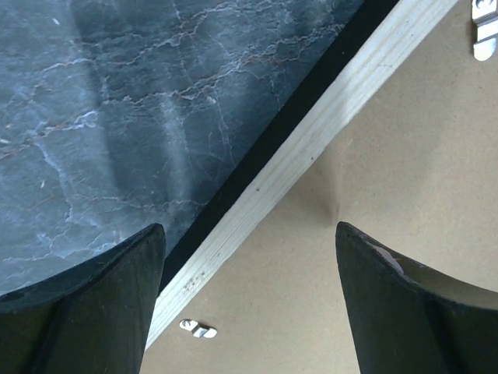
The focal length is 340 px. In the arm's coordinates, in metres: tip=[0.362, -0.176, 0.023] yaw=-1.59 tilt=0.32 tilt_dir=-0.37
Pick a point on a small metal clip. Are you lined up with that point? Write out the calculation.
Small metal clip: pixel (203, 331)
Spot straight below the gripper: (249, 230)
Gap right in the picture ~ -0.027 m
Gap up in the picture ~ -0.079 m
Picture right, in the arm's axes = (cos(yaw), sin(yaw)) = (cos(-1.59), sin(-1.59)) = (-0.019, -1.000)
Picture up, in the arm's axes = (-sin(yaw), cos(yaw)) = (1.000, -0.019)
Move = gap right * picture right + gap up * picture up = -0.027 * (-0.019, -1.000) + (-0.079) * (1.000, -0.019) = (-0.078, 0.029) m
Goal = tip + move = (0.362, -0.176) + (-0.078, 0.029) = (0.284, -0.147) m
Length of the move = sqrt((-0.078)**2 + 0.029**2) = 0.083 m
Lined up (within 0.02 m)? 0.083 >= 0.02, so no
